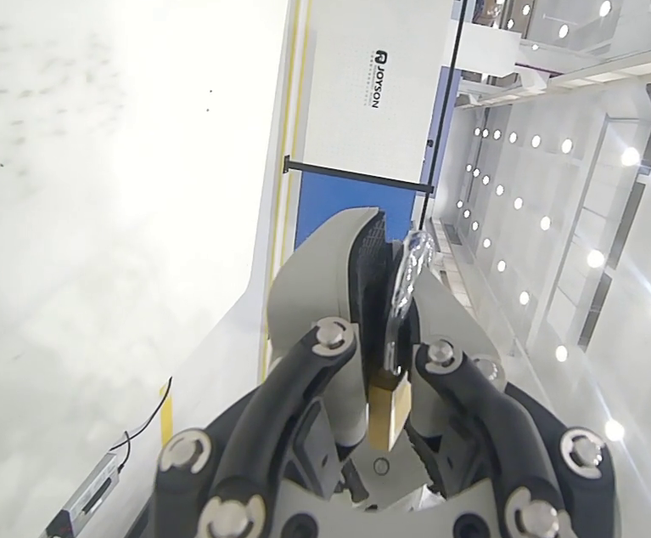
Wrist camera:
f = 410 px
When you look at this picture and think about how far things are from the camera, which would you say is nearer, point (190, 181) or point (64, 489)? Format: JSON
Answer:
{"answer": "point (64, 489)"}
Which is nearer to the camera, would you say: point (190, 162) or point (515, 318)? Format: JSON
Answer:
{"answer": "point (190, 162)"}
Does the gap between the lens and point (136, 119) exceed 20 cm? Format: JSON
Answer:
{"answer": true}
